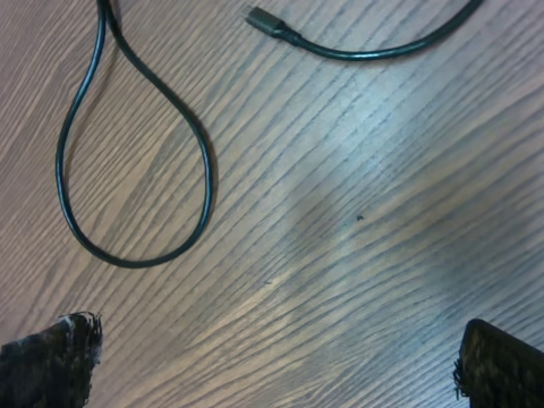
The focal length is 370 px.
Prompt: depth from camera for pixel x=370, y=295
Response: Around 21.7 cm.

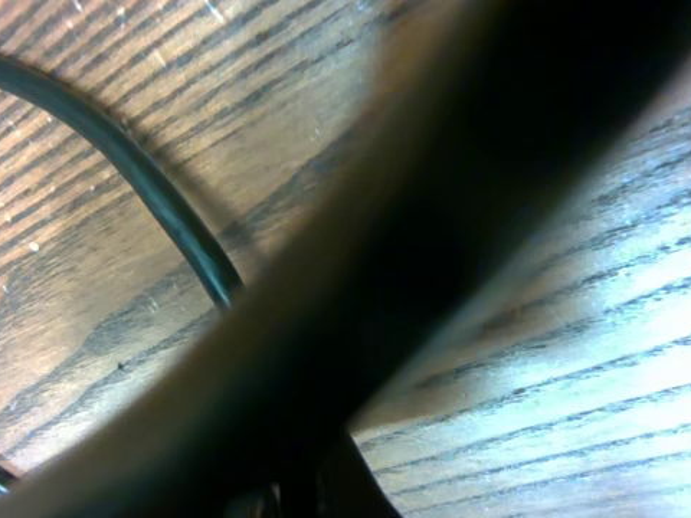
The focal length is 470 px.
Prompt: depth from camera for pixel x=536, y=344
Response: Around 7.9 cm.

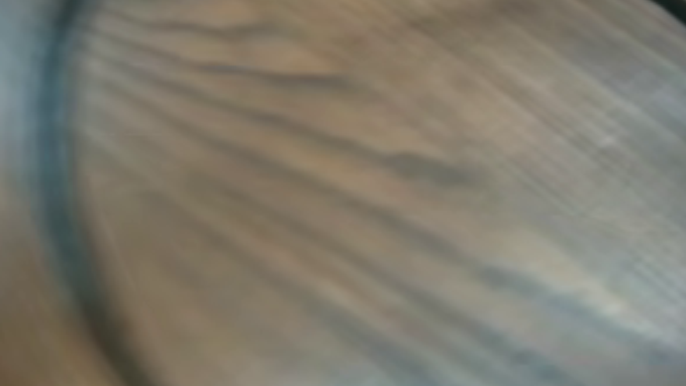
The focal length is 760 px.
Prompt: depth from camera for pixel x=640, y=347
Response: Around 18.7 cm.

